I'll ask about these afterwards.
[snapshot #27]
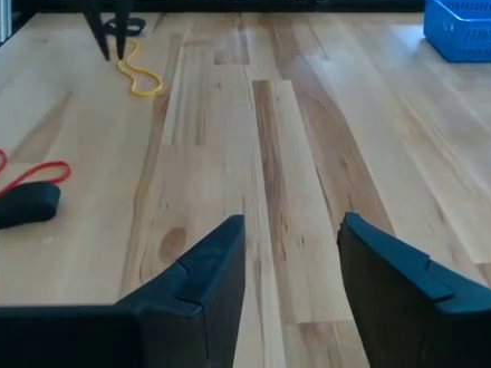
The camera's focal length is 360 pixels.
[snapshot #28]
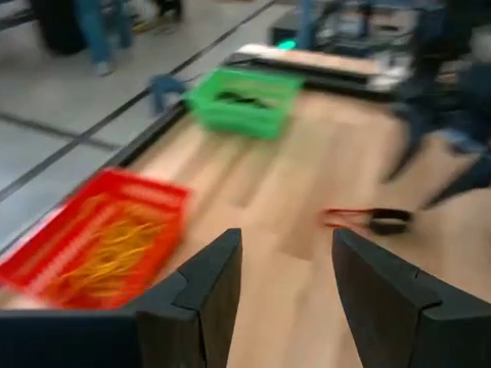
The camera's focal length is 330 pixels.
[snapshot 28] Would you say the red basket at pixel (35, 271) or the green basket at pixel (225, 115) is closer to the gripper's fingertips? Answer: the red basket
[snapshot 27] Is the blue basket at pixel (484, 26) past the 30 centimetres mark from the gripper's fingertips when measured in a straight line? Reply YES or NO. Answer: YES
